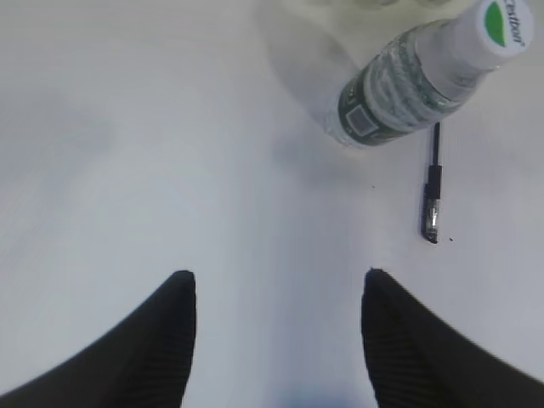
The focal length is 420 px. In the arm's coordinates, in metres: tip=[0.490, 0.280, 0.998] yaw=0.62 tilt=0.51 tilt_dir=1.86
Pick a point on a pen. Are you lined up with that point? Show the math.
Pen: at (433, 185)
Spot straight below the gripper: (225, 260)
Gap right in the picture ~ 0.179 m
Gap up in the picture ~ 0.066 m
Picture right, in the arm's axes = (cos(yaw), sin(yaw)) = (cos(0.62), sin(0.62)) = (0.814, 0.581)
Picture up, in the arm's axes = (-sin(yaw), cos(yaw)) = (-0.581, 0.814)
Move = gap right * picture right + gap up * picture up = 0.179 * (0.814, 0.581) + 0.066 * (-0.581, 0.814) = (0.107, 0.158) m
Goal = tip + move = (0.490, 0.280) + (0.107, 0.158) = (0.597, 0.438) m
Distance to move = sqrt(0.107**2 + 0.158**2) = 0.191 m
Lined up (within 0.02 m)? 0.191 >= 0.02, so no
